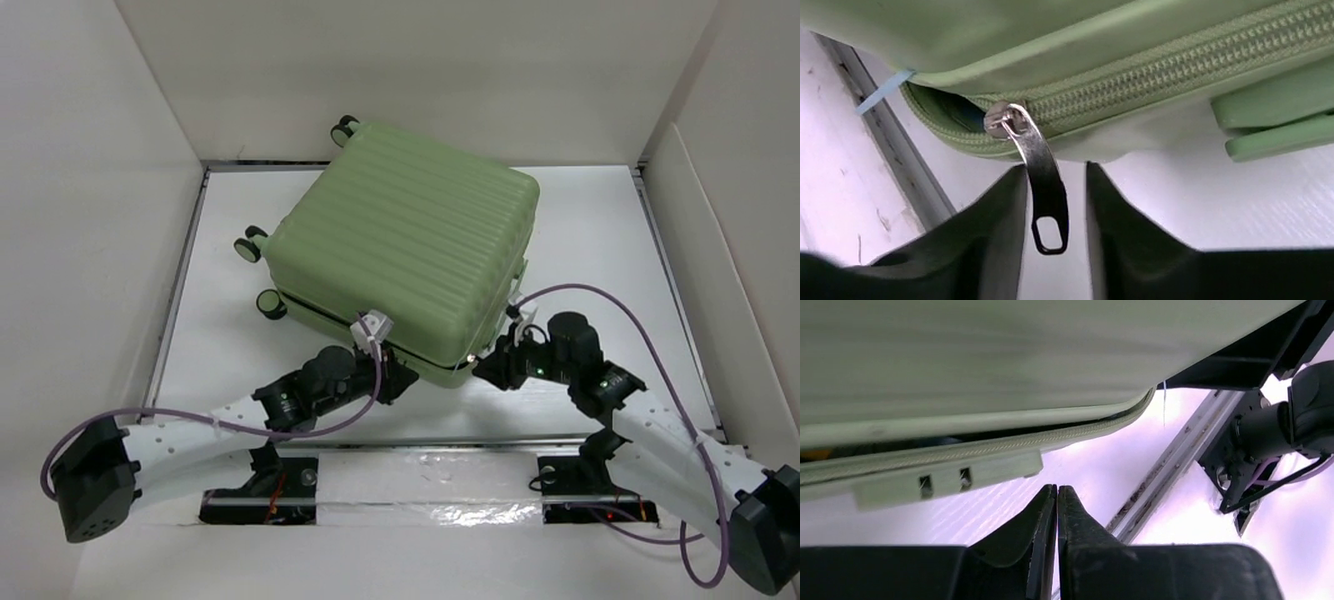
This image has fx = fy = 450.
Are my fingertips within 4.6cm of the zipper seen at (1215, 57)? True or false?
False
